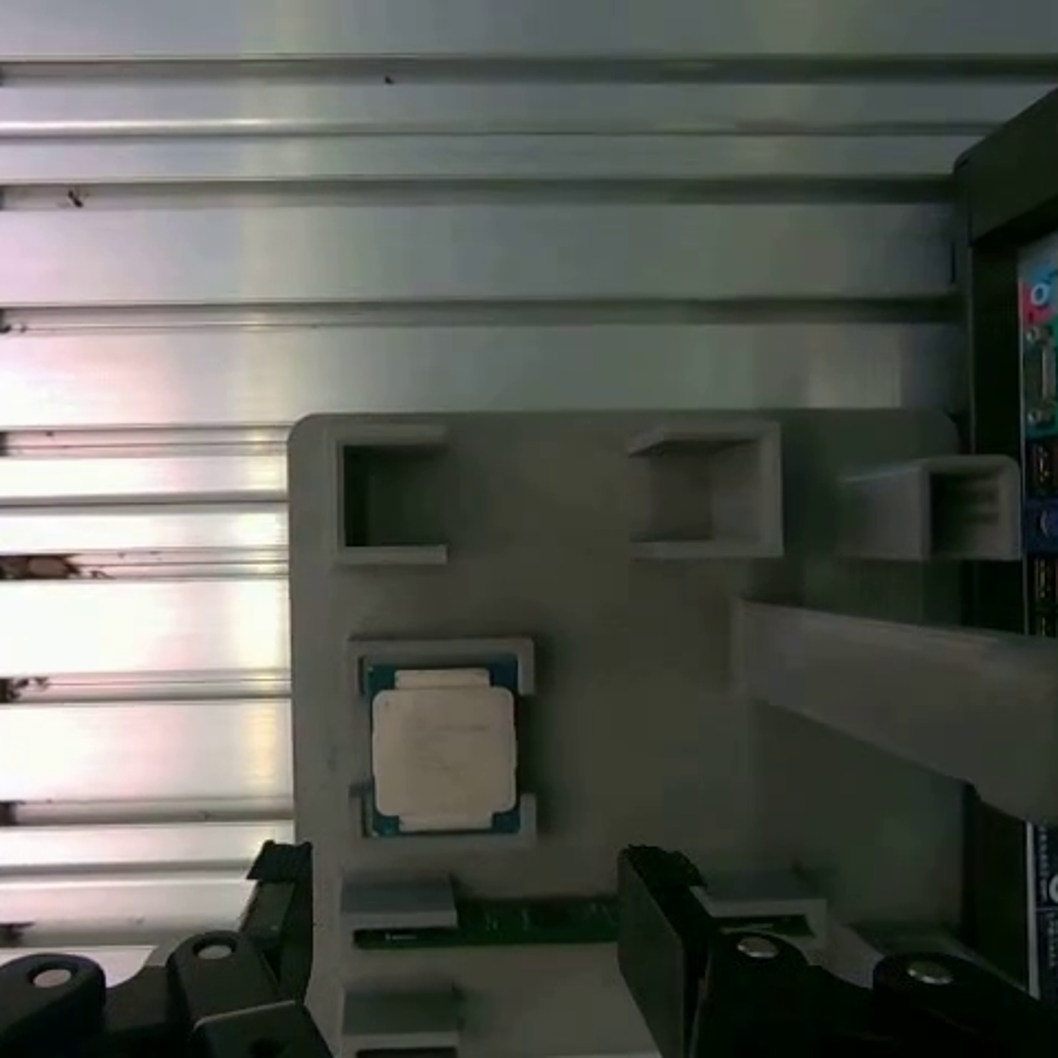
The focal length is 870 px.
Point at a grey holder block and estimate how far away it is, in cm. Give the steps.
Position in the image: (942, 505)
Opposite edges: (929, 459), (929, 558)
Size in the image = 558 - 459 = 99 px
Actual size ≈ 2.8 cm
Depth = focal length × actual size / size in the image = 870 × 2.8 / 99 = 24.6 cm
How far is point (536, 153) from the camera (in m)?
0.28
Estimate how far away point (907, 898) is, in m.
0.28
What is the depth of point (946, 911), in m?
0.28
